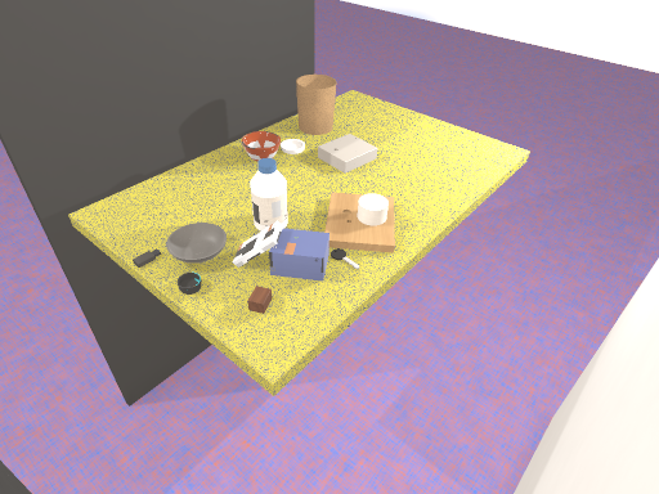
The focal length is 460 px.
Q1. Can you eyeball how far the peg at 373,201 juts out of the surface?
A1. 0.032 m

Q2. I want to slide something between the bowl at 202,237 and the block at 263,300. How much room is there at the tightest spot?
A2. 0.096 m

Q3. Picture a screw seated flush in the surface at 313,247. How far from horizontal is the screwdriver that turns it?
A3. 90°

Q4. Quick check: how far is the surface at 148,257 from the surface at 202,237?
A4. 0.094 m

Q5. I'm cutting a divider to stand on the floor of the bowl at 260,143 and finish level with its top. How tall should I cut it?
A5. 0.030 m

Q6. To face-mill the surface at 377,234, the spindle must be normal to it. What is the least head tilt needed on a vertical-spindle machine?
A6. 0°

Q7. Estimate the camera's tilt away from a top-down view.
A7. 50°

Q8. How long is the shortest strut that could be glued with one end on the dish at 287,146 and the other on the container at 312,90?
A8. 0.053 m

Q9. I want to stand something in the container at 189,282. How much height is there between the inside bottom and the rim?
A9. 0.011 m

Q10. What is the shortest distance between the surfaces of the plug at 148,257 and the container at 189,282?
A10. 0.074 m

